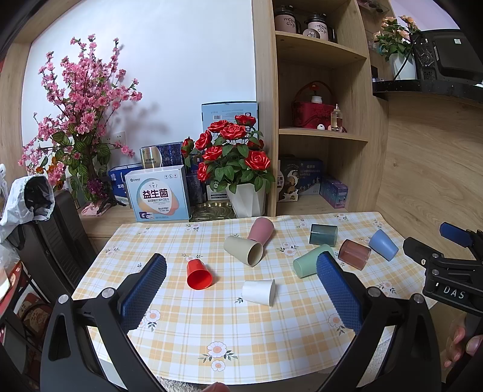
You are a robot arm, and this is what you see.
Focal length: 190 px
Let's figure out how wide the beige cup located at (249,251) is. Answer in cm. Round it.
~6 centimeters
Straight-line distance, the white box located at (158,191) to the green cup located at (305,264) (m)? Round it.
~0.63 meters
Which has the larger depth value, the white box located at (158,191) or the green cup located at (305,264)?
the white box
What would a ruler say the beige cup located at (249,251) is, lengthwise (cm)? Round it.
~12 centimeters
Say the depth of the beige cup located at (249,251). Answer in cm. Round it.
~47 centimeters
